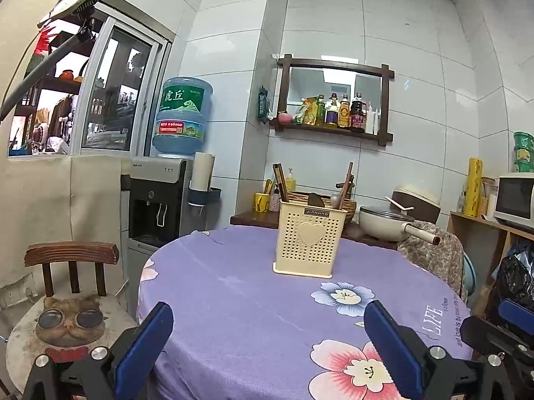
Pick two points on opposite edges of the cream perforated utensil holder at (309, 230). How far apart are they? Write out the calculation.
Actual size ≈ 13.2 cm
Edge pixels: (278, 236), (338, 243)
Size in pixels = √((338 - 278)² + (243 - 236)²) = 60 px
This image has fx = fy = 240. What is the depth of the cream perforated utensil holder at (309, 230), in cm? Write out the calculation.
Depth = focal length · actual size / size in pixels = 240 · 13.2 / 60 = 52.8 cm
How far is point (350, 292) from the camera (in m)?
0.45
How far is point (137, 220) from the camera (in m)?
1.05
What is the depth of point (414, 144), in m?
1.23
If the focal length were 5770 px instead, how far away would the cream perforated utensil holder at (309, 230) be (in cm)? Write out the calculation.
Depth = focal length · actual size / size in pixels = 5770 · 13.2 / 60 = 1269.4 cm
